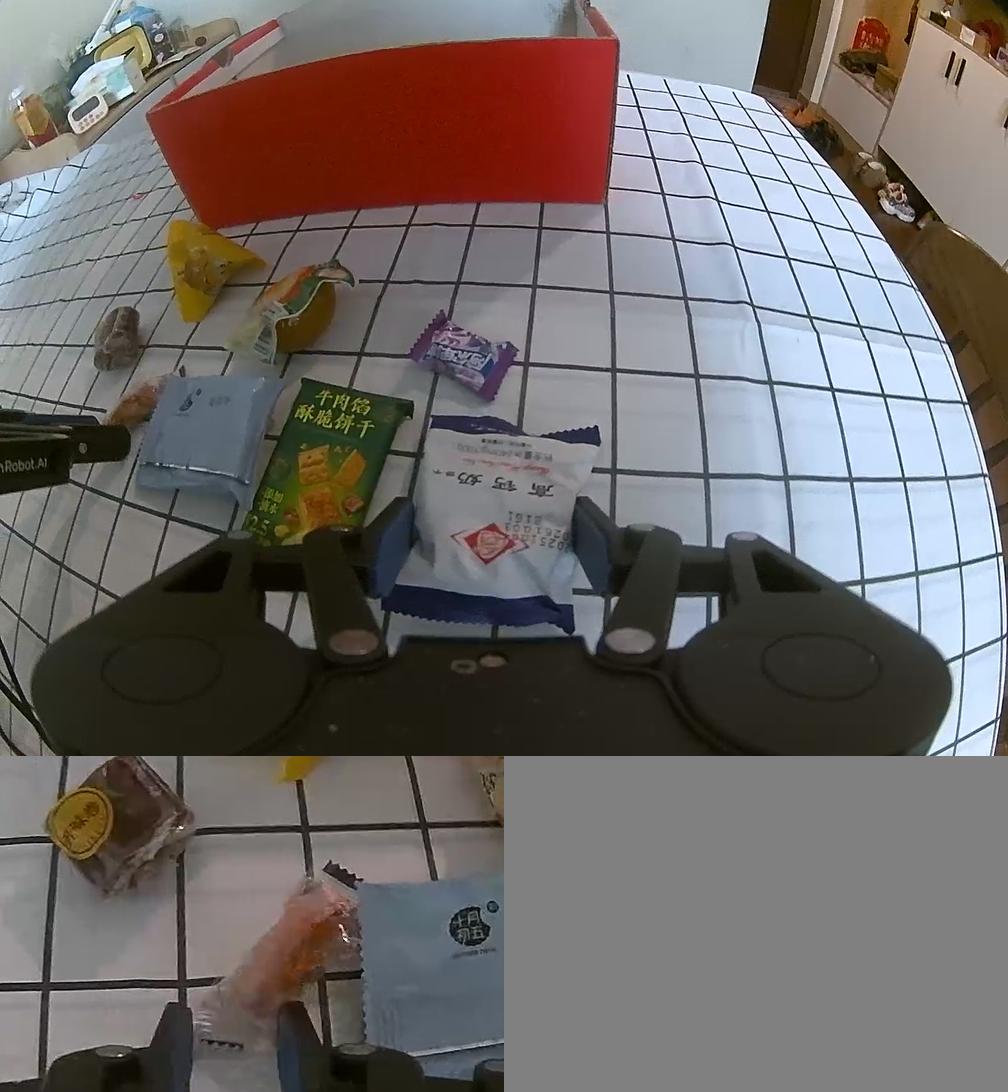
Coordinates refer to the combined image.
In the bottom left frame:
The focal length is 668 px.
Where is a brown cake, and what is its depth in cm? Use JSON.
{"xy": [119, 820], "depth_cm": 17.5}
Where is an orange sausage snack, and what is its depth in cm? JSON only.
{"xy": [285, 952], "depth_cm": 17.0}
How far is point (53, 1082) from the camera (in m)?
0.087
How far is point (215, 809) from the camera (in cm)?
20.8
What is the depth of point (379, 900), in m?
0.178
